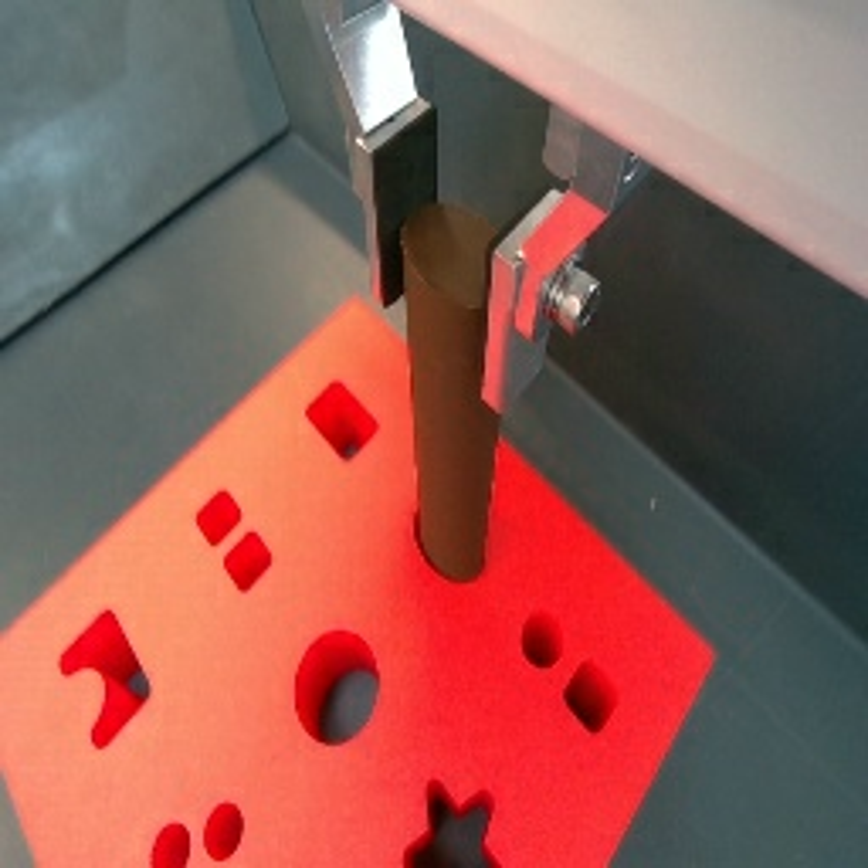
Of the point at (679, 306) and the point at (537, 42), the point at (679, 306) is lower.
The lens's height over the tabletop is 0.278 m.
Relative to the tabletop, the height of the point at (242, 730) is 0.049 m.
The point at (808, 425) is 0.064 m above the tabletop.
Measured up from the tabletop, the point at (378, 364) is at 0.049 m.
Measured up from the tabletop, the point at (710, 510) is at 0.000 m.
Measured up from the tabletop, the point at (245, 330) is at 0.000 m.
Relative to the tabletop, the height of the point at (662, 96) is 0.239 m.
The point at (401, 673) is 0.049 m above the tabletop.
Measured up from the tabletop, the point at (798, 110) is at 0.244 m.
